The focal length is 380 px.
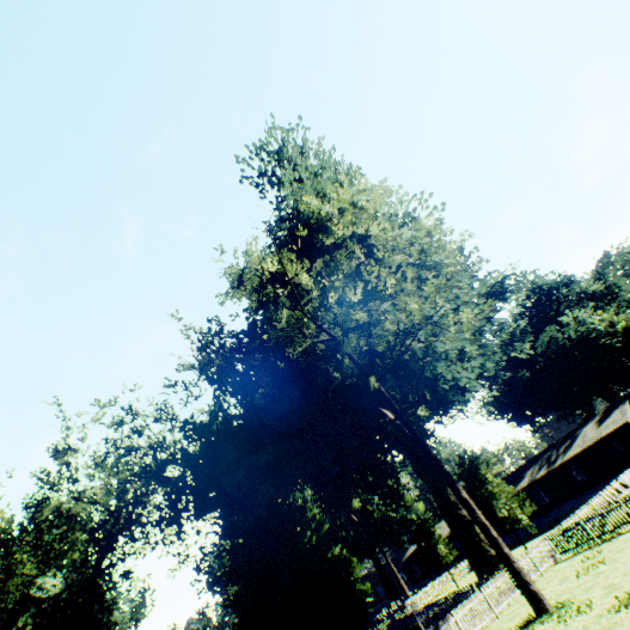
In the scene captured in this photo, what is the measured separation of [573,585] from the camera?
1597cm

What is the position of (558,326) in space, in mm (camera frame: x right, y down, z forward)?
(36780, 1866, 58783)

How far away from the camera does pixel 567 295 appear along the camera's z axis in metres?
62.9

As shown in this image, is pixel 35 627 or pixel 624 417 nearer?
pixel 35 627

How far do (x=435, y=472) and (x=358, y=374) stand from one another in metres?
16.4

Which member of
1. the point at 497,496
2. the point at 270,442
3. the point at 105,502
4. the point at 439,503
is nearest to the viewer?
the point at 270,442

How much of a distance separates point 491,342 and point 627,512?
12012 millimetres

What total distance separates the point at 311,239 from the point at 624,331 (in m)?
41.9

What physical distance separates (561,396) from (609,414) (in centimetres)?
1065

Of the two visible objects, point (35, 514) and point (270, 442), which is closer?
point (270, 442)

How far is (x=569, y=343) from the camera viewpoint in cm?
5173

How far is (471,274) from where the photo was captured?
4092cm

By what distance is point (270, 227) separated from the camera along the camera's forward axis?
24240 mm

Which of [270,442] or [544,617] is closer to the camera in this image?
[544,617]

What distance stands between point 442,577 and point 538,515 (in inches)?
516

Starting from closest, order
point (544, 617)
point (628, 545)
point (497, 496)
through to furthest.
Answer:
point (544, 617) < point (628, 545) < point (497, 496)

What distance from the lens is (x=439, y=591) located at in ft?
135

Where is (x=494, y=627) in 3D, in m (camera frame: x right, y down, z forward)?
(8.02, 13.97, 16.73)

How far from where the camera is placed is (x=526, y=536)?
44.7 meters

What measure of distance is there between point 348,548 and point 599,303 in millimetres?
56732

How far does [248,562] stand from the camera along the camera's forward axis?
3034 cm

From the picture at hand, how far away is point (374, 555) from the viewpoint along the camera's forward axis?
63.6 m

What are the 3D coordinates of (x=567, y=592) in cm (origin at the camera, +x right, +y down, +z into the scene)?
(1035, 1139, 1548)
